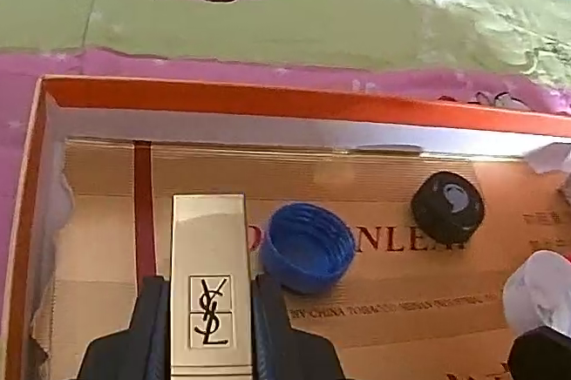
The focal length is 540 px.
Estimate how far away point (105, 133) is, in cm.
19.6
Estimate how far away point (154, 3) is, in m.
0.264
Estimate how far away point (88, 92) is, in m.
0.180
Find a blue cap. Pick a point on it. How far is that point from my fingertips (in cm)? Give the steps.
Where the fingertips would meet: at (212, 293), depth ≈ 13.1 cm
Blue cap: at (307, 246), depth ≈ 17.4 cm
Forward = object depth − fingertip depth = 17.4 − 13.1 = 4.3 cm
Right of the fingertips ≈ 3.1 cm
Down from the fingertips ≈ -0.4 cm
Distance = √(forward² + right² + down²) = √(4.3² + 3.1² + (-0.4)²) = 5.3 cm
